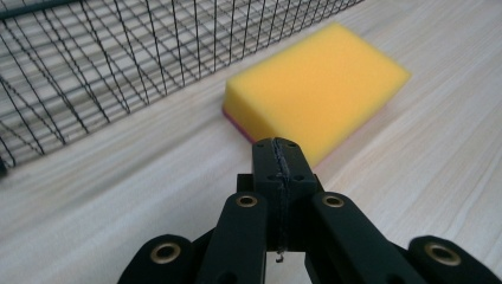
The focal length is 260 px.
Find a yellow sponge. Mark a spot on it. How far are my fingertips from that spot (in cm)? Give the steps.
Where the fingertips would meet: at (273, 159), depth ≈ 11.4 cm
Yellow sponge: at (309, 94), depth ≈ 15.7 cm
Forward = object depth - fingertip depth = 15.7 - 11.4 = 4.3 cm
Right of the fingertips ≈ 2.6 cm
Down from the fingertips ≈ -3.7 cm
Distance = sqrt(forward^2 + right^2 + down^2) = sqrt(4.3^2 + 2.6^2 + (-3.7)^2) = 6.2 cm
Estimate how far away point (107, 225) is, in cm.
13.2
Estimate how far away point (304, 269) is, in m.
0.13
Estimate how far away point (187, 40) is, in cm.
20.7
